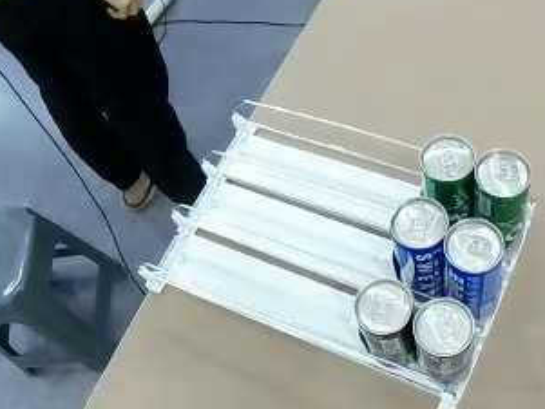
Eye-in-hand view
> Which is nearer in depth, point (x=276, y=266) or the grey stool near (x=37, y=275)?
point (x=276, y=266)
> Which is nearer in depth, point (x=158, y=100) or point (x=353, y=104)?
point (x=353, y=104)
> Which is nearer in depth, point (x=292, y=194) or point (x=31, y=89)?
point (x=292, y=194)
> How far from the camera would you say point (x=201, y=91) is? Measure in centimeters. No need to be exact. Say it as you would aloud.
two hundred fourteen centimetres
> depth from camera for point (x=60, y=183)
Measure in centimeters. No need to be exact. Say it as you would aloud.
two hundred nine centimetres
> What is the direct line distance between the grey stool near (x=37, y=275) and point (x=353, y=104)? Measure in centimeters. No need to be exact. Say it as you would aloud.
ninety-five centimetres
